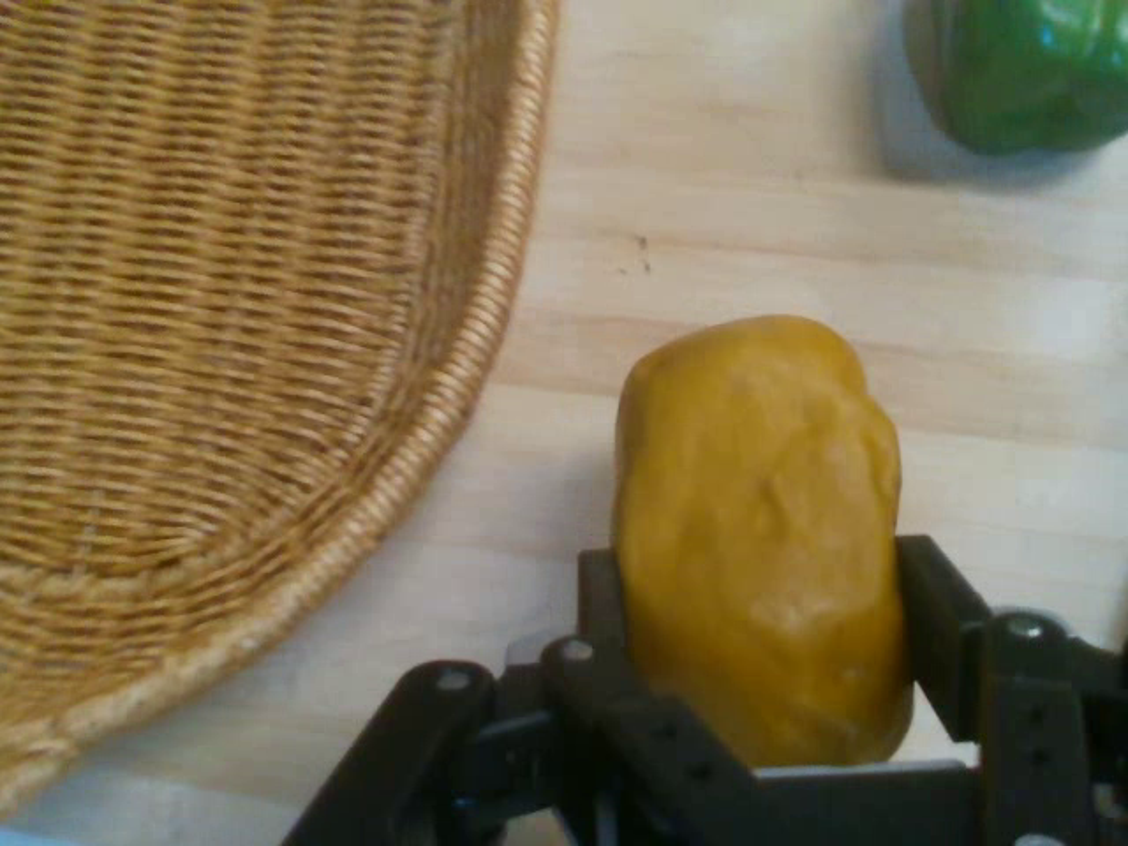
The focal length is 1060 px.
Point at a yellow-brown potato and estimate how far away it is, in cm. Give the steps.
Location: (758, 453)
Edge pixels: (618, 549), (892, 535)
Apparent size = sqrt((892 - 618)^2 + (549 - 535)^2) = 274 px
True size: about 4.3 cm
Depth = focal length * true size / apparent size = 1060 * 4.3 / 274 = 16.6 cm
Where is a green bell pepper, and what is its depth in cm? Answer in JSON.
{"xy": [1031, 69], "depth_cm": 26.1}
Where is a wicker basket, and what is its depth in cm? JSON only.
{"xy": [265, 201], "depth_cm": 32.6}
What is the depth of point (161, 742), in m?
0.29
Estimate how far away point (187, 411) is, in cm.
30.9
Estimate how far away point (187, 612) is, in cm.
28.6
